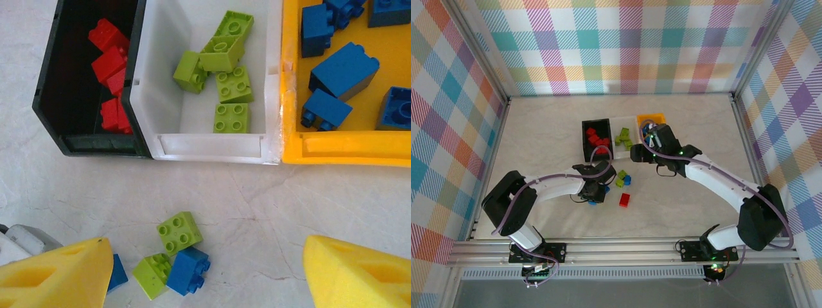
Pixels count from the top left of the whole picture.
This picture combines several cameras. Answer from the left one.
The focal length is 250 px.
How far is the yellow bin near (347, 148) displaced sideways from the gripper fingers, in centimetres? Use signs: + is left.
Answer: -10
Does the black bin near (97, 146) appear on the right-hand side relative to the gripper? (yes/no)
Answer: No.
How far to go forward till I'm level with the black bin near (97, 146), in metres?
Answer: 0.18
